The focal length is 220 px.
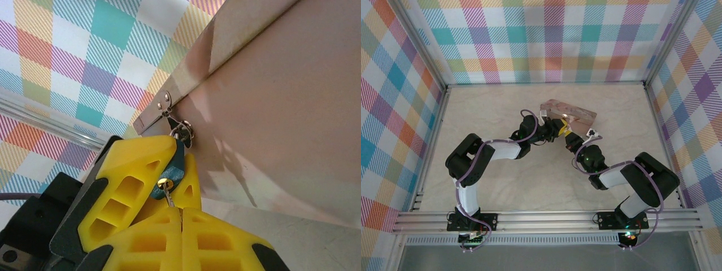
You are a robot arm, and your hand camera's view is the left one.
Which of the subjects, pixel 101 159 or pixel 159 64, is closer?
pixel 101 159

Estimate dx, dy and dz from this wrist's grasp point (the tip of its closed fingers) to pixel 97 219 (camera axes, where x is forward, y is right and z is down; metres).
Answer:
(0.008, -0.038, 0.003)

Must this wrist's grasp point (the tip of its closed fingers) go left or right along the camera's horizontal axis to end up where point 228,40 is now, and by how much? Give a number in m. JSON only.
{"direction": "right", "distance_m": 0.018}

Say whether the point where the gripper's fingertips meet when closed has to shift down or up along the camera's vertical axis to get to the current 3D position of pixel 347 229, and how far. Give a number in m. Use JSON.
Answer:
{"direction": "down", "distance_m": 0.037}

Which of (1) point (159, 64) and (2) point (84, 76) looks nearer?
(1) point (159, 64)

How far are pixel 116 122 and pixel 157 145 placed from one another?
2.254 feet

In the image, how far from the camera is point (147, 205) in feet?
0.38

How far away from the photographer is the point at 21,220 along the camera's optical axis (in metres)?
0.12

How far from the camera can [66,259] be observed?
97 millimetres

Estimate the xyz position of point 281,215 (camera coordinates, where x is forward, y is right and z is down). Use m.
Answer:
(0.232, 0.109, 0.083)

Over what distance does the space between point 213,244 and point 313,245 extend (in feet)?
0.54

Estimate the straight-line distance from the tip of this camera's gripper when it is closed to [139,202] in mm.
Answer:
22

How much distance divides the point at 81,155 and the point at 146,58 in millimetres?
470

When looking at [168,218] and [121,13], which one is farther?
[121,13]

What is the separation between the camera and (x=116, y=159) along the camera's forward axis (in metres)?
0.10

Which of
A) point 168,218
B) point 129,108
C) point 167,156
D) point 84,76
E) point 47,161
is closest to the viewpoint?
point 168,218

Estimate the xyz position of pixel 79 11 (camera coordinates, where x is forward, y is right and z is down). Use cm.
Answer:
(49.6, -22.2, -28.0)

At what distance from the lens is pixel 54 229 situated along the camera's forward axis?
0.404ft

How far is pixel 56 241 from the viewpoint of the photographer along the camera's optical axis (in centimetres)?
9.5

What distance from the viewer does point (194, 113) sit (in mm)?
127

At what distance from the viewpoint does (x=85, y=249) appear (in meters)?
0.10

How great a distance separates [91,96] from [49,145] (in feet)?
0.86

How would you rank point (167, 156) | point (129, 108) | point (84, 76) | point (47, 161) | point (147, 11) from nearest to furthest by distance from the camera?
1. point (167, 156)
2. point (147, 11)
3. point (84, 76)
4. point (129, 108)
5. point (47, 161)

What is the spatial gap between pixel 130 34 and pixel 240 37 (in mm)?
498

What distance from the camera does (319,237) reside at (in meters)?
0.19

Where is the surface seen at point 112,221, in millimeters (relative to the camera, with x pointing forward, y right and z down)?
(100, -30, 38)

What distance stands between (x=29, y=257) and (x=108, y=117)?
2.206 feet
